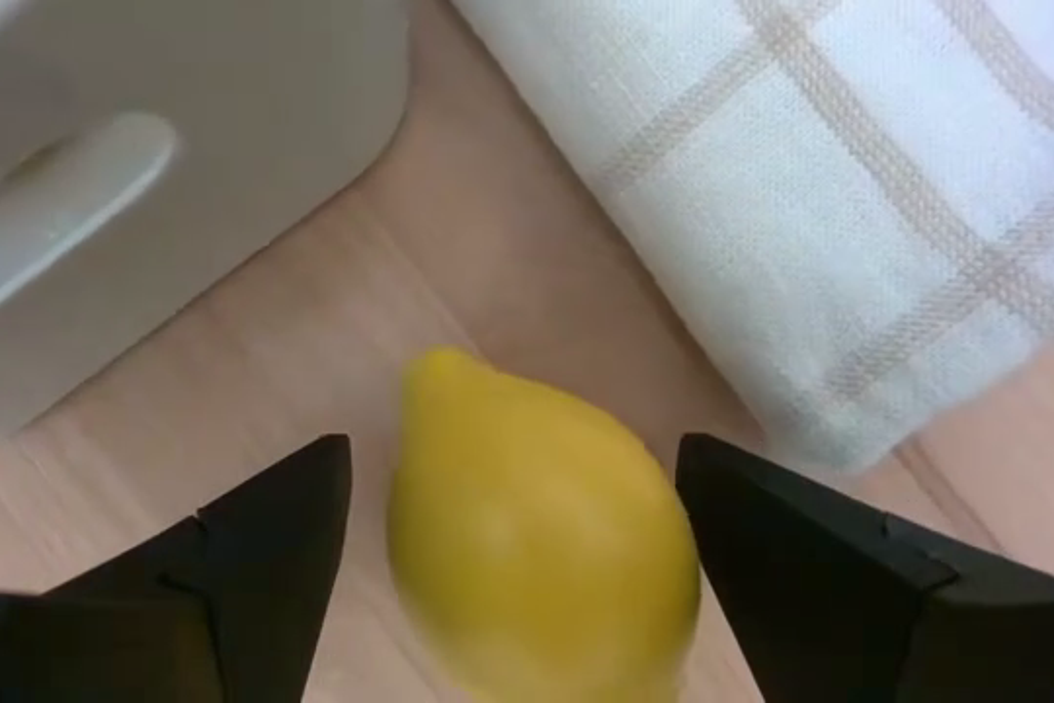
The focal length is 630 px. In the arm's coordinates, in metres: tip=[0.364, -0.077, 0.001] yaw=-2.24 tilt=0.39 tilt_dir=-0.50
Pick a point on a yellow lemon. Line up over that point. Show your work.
Yellow lemon: pixel (545, 537)
Spot straight below the gripper: (520, 468)
Error right in the image ≈ 0.003 m
Error up in the image ≈ -0.007 m
Image right, in the arm's axes = (cos(yaw), sin(yaw)) = (cos(-2.24), sin(-2.24)) = (-0.620, -0.784)
Image up, in the arm's axes = (-sin(yaw), cos(yaw)) = (0.784, -0.620)
Move = error right · image right + error up · image up = 0.003 · (-0.620, -0.784) + (-0.007) · (0.784, -0.620) = (-0.007, 0.002) m
Goal = tip + move = (0.364, -0.077) + (-0.007, 0.002) = (0.357, -0.075) m
Distance to move = √((-0.007)² + 0.002²) = 0.007 m
Lined up before the move (within 0.02 m)? 0.007 < 0.02, so yes
